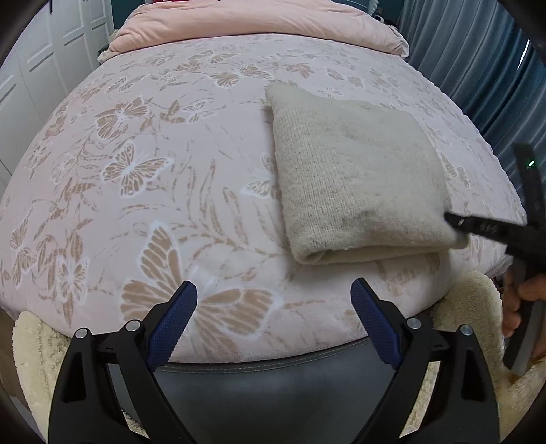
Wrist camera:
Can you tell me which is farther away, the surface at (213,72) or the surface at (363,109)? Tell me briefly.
The more distant is the surface at (213,72).

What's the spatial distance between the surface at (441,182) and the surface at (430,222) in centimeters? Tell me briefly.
Roughly 9.3 cm.

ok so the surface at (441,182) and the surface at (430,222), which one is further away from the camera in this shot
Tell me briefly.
The farther one is the surface at (441,182).

